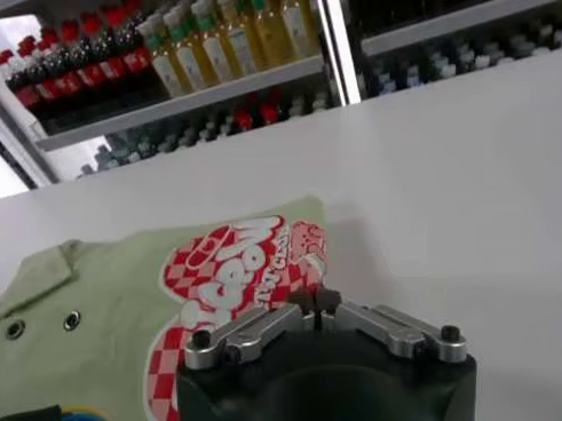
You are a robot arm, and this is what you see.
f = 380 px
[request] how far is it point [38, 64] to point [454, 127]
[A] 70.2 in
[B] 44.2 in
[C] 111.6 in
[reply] [B]
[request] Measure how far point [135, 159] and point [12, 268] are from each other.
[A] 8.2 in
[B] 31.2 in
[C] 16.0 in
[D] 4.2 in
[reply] [B]
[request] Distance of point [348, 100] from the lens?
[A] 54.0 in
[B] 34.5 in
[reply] [B]
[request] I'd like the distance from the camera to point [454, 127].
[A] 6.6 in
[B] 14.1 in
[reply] [B]
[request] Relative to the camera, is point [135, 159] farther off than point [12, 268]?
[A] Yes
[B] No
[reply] [A]
